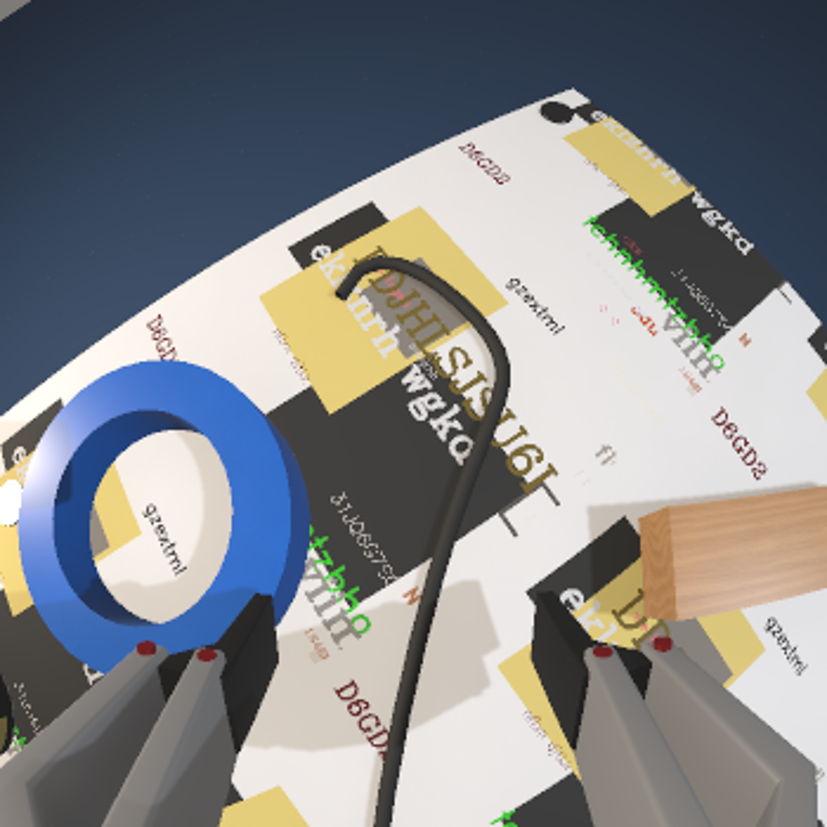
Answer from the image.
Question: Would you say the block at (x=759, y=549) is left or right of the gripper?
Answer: Right.

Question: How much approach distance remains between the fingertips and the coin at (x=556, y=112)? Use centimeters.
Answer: 11.4 cm.

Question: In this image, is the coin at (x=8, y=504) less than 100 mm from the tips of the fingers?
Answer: No.

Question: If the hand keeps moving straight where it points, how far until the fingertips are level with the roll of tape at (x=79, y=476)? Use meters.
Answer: 0.037 m.

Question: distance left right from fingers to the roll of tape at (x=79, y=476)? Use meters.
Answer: 0.126 m to the left.

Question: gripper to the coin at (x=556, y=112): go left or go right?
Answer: Right.

